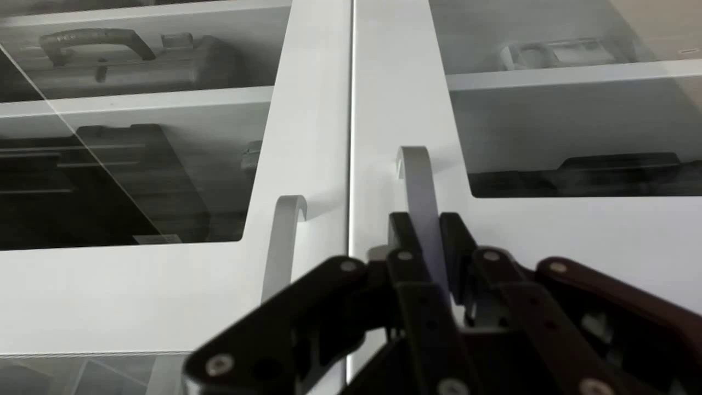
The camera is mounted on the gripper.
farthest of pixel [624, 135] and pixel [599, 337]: Pixel [624, 135].
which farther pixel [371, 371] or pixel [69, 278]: Pixel [69, 278].
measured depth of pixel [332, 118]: 29 cm.
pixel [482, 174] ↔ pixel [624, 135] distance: 15 cm.
